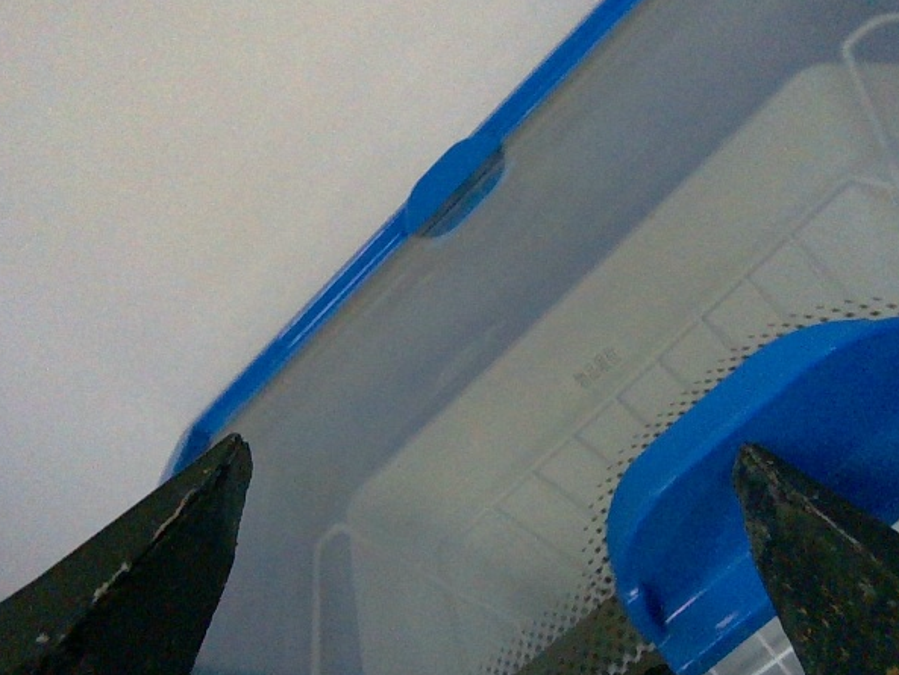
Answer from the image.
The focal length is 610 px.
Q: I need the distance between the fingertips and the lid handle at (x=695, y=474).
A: 3.4 cm.
